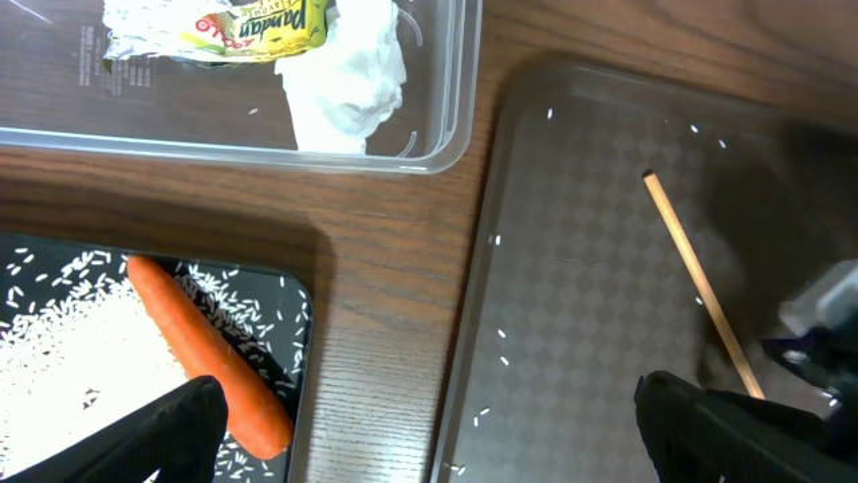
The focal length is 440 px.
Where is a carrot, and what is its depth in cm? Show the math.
Location: (260, 424)
Endpoints: (134, 256), (281, 451)
Apparent size = √((281 - 134)² + (451 - 256)²) = 244 px
Physical size ≈ 14.0 cm
Depth = focal length × physical size / apparent size = 440 × 14.0 / 244 = 25.2 cm
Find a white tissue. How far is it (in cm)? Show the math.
Location: (343, 79)
Endpoints: (283, 77), (405, 77)
Apparent size = 405 - 283 = 122 px
Physical size ≈ 7.0 cm
Depth = focal length × physical size / apparent size = 440 × 7.0 / 122 = 25.2 cm
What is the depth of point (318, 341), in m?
0.27
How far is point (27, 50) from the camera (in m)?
0.25
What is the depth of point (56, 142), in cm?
25.5
